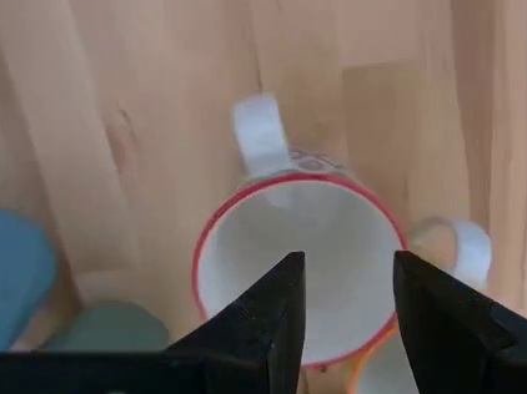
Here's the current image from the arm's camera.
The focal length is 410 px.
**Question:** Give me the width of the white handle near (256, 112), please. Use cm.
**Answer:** I'd say 1.8 cm.

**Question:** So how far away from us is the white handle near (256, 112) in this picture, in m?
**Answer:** Somewhere near 0.156 m.

